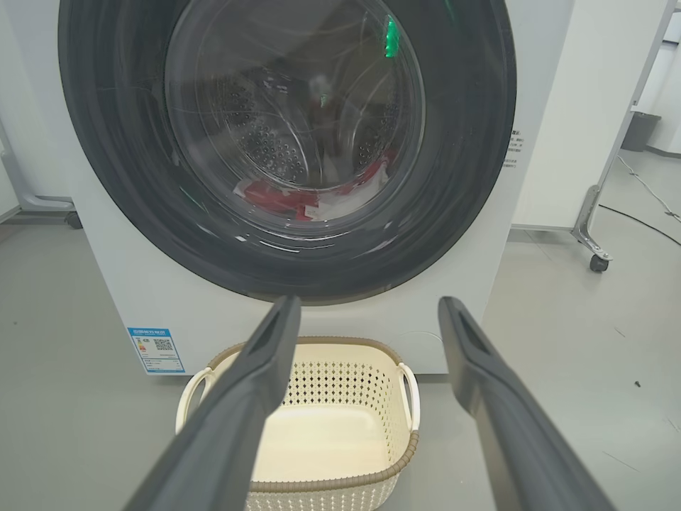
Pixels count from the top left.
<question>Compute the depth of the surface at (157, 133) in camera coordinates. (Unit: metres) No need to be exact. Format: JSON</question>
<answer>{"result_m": 0.42}</answer>
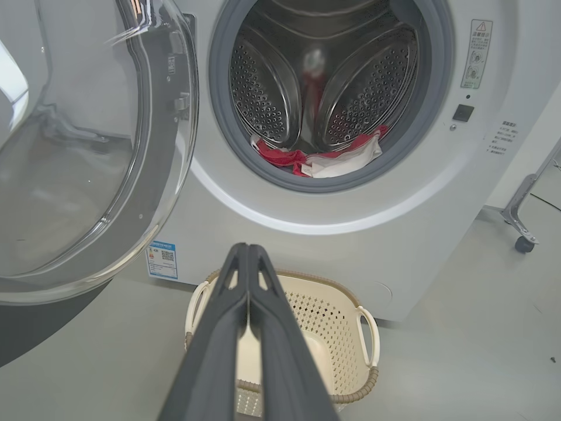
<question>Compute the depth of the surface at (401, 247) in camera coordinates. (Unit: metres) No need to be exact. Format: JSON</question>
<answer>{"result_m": 0.52}</answer>
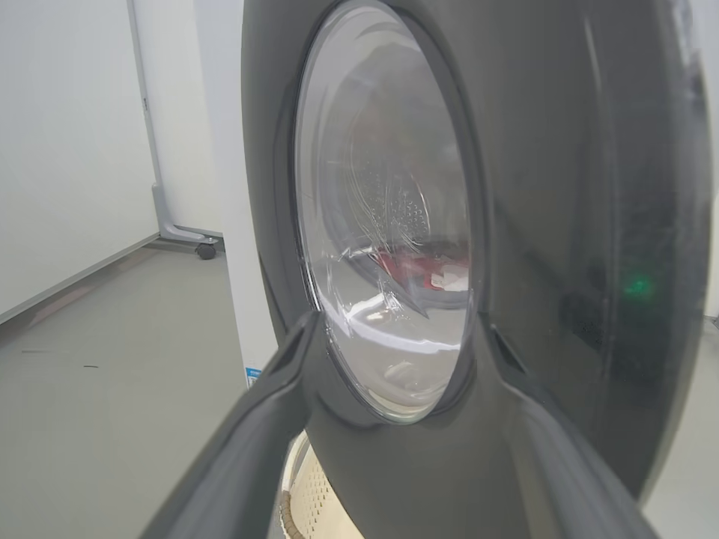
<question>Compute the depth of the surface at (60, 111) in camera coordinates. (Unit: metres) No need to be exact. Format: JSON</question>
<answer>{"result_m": 0.91}</answer>
